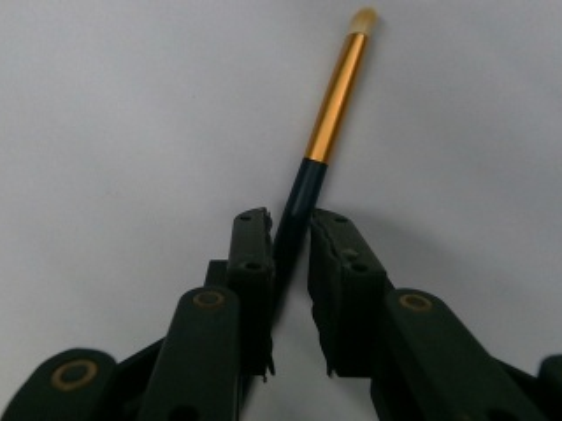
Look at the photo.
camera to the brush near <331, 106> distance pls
Roughly 106 mm.
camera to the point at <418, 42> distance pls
Roughly 106 mm.
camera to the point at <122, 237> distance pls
Roughly 114 mm.
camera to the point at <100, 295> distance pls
Roughly 116 mm.
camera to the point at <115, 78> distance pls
Roughly 109 mm.
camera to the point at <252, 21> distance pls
Roughly 107 mm.
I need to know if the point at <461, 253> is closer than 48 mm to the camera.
no
